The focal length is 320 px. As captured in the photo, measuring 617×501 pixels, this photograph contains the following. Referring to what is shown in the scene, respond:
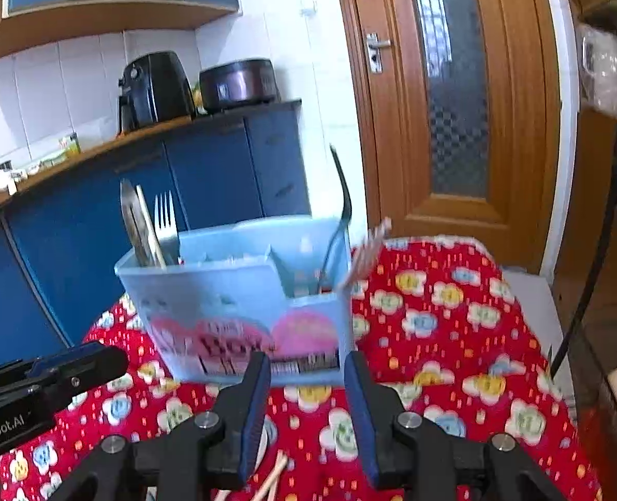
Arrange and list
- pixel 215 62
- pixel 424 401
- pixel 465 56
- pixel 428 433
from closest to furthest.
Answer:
1. pixel 428 433
2. pixel 424 401
3. pixel 465 56
4. pixel 215 62

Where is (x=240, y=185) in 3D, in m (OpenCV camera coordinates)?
(-0.235, -0.227, 1.073)

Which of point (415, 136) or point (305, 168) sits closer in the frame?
point (415, 136)

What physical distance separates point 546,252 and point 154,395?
4.990 ft

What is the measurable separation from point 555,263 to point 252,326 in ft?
4.684

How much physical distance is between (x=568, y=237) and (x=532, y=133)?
43.0 cm

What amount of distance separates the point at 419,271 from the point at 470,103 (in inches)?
40.87

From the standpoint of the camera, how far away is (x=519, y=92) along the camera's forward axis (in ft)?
3.044

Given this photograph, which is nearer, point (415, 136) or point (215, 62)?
point (415, 136)

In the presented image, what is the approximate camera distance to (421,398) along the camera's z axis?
218 mm

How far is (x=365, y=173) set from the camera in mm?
1388

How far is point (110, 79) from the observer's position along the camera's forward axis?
976 mm

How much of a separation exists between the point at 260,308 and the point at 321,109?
130.2 centimetres

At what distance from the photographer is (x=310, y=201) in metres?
1.581

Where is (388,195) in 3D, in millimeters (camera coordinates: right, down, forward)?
(361, -253, 1400)

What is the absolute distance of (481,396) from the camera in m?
0.207

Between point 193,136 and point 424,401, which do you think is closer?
point 424,401

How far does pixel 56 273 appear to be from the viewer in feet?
1.676

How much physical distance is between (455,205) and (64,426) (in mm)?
1447

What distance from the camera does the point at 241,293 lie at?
216 millimetres

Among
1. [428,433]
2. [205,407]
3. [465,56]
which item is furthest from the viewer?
[465,56]

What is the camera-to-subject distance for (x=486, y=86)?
99.0 centimetres

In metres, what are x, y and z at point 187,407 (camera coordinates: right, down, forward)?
(-0.108, 0.137, 0.241)
